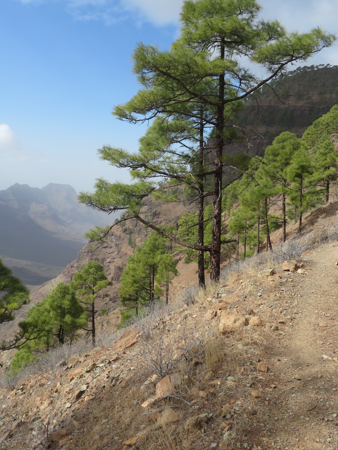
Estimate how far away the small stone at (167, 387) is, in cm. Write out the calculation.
Edges: (155, 390), (183, 379)
Physical span ≈ 36.6 cm
Apparent span = √((183 − 155)² + (390 − 379)²) = 30 px
Focal length ≈ 270 px
Depth = focal length × physical span ÷ apparent span = 270 × 36.6 ÷ 30 = 329.4 cm
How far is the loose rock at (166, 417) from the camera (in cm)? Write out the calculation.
Edges: (156, 422), (177, 413)
Physical span ≈ 24.0 cm
Apparent span = √((177 − 156)² + (422 − 413)²) = 23 px
Depth = focal length × physical span ÷ apparent span = 270 × 24.0 ÷ 23 = 281.7 cm
